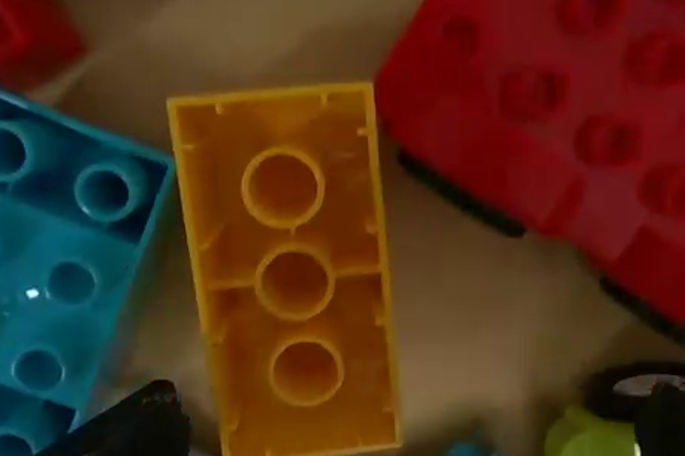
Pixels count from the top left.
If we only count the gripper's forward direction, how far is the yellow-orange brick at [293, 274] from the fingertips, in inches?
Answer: approximately 0.7 inches
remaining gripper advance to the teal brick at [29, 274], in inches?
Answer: approximately 0.4 inches
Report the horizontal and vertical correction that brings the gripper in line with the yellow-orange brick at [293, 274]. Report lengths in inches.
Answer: left 0.8 inches and up 0.6 inches
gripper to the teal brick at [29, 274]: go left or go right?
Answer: left
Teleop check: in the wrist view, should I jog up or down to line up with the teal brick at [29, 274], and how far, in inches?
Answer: up 0.8 inches
